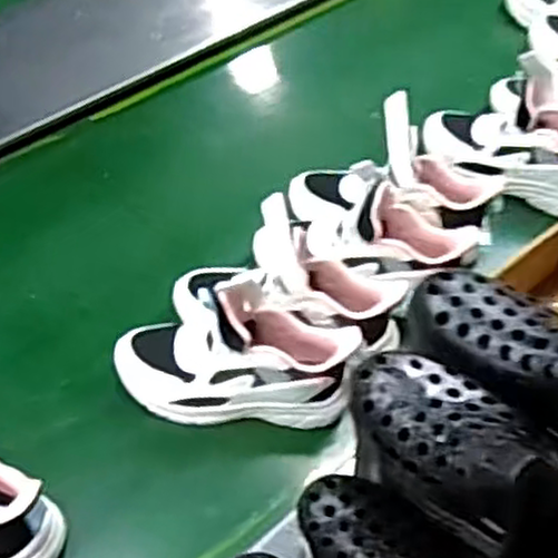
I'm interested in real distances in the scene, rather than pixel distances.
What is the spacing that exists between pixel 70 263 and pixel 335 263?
0.300 meters

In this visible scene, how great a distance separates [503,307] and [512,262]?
0.236 meters

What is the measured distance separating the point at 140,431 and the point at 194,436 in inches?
2.01

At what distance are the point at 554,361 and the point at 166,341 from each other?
1.186 ft

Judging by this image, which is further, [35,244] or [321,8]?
[321,8]

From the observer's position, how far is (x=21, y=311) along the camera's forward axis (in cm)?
83.2

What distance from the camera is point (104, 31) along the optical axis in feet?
3.910

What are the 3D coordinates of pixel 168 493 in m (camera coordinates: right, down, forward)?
(-0.101, 0.198, 0.723)

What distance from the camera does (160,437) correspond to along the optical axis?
74.6 cm

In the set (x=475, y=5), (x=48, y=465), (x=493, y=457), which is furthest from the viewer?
(x=475, y=5)

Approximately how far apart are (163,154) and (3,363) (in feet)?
1.573

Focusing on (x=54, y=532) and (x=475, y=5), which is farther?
(x=475, y=5)

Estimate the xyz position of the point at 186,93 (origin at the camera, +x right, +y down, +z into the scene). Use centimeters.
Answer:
(-13.6, -26.7, 118.5)

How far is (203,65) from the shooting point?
3.903 feet

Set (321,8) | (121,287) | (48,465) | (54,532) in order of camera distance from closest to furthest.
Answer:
(54,532) < (48,465) < (121,287) < (321,8)

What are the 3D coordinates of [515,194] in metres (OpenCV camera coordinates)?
(0.289, -0.102, 1.051)

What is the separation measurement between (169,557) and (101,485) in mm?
90

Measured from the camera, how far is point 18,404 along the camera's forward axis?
74.1 centimetres

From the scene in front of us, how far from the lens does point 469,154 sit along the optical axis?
1.042m

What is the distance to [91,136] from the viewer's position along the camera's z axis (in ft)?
3.532

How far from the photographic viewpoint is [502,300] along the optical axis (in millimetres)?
598

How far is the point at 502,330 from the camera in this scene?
577mm

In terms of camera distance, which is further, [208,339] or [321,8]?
[321,8]
